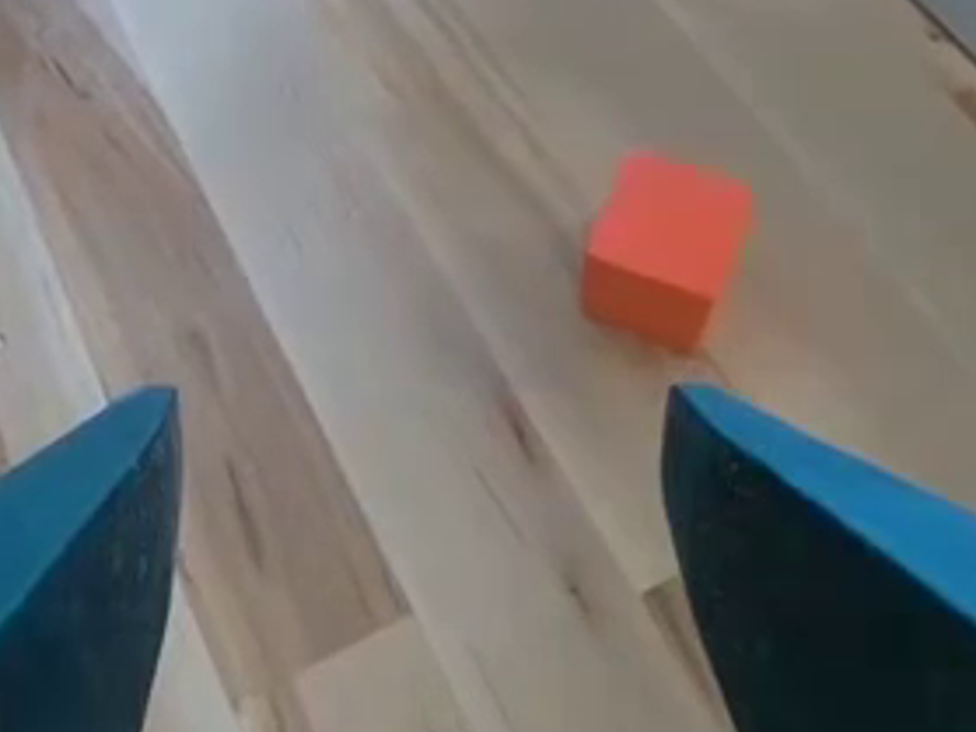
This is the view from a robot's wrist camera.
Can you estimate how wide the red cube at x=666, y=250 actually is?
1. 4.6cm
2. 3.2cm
2
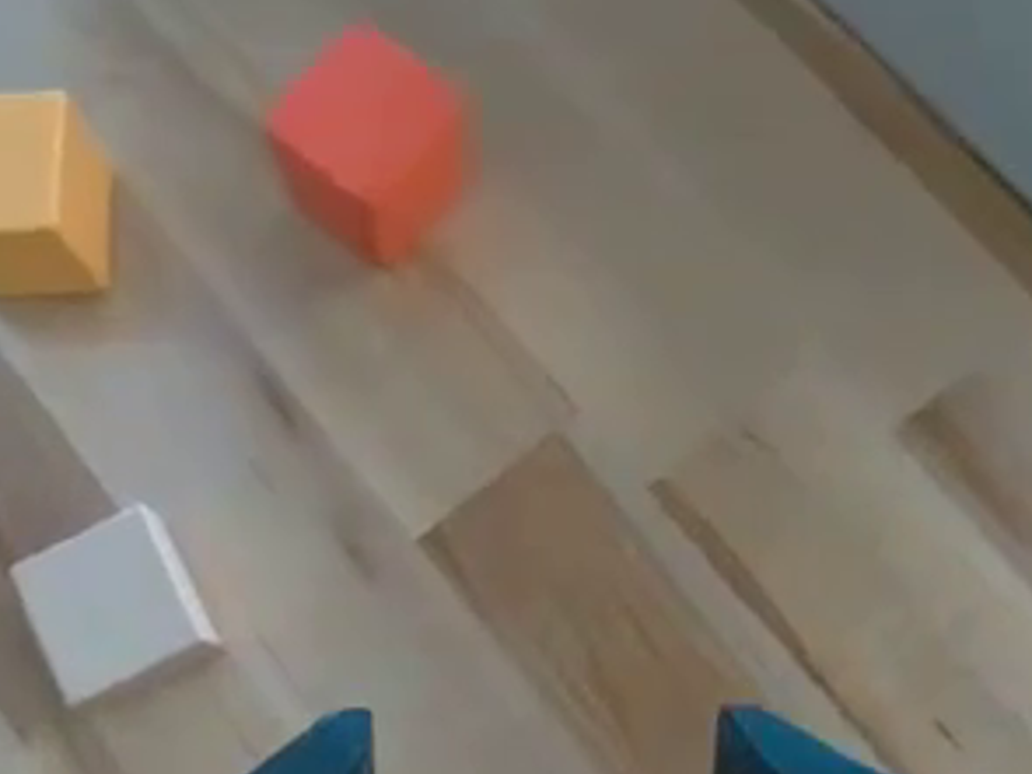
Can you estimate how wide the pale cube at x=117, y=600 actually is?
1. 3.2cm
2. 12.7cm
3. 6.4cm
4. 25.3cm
1
